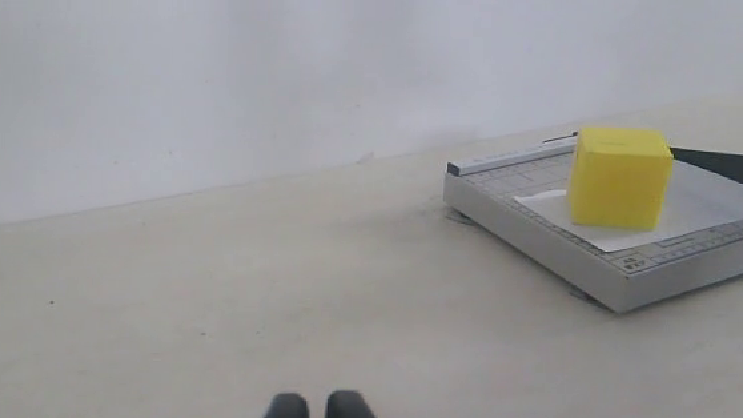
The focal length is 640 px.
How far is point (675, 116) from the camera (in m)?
0.855
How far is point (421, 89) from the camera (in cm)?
72.7
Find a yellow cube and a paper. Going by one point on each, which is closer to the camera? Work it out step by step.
Yellow cube: at (623, 165), depth ≈ 48.1 cm
Paper: at (701, 200), depth ≈ 54.4 cm
Comparison: 48.1 < 54.4
Closer to the camera: yellow cube
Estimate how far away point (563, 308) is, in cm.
48.0
